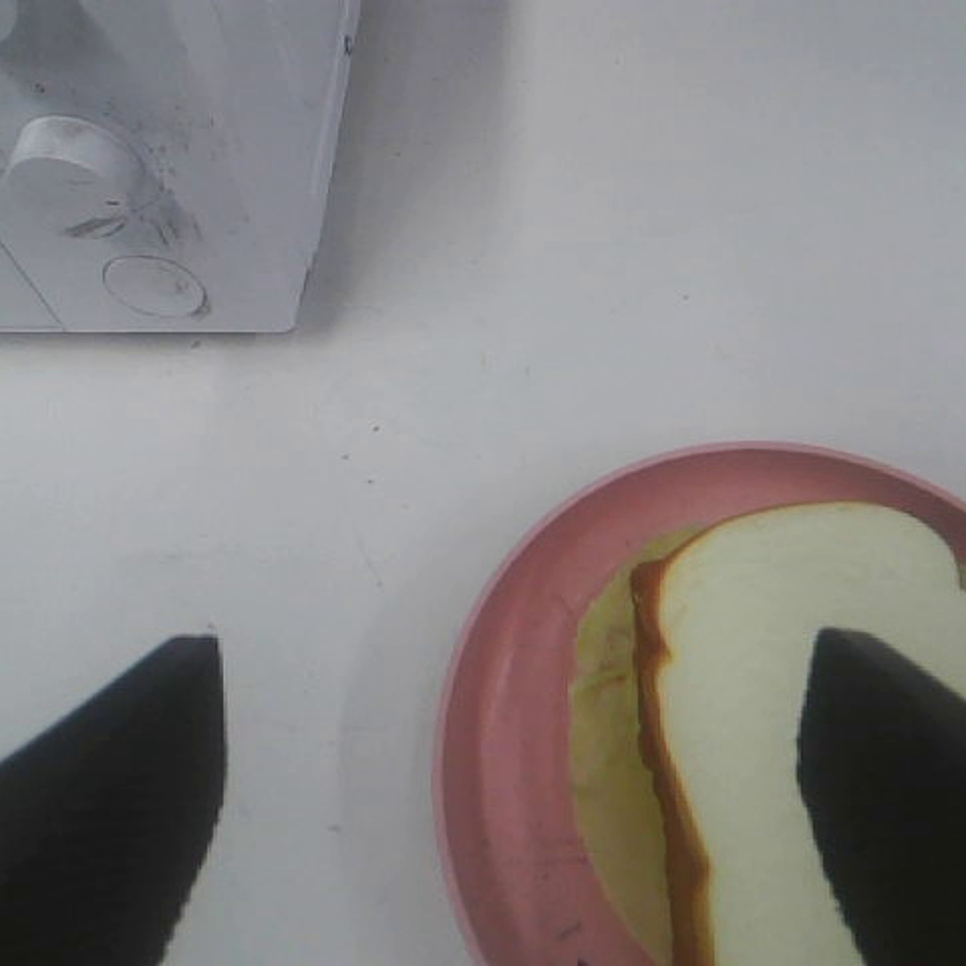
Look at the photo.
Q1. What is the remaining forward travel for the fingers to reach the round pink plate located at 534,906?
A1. 0.132 meters

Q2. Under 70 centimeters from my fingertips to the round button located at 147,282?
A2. Yep

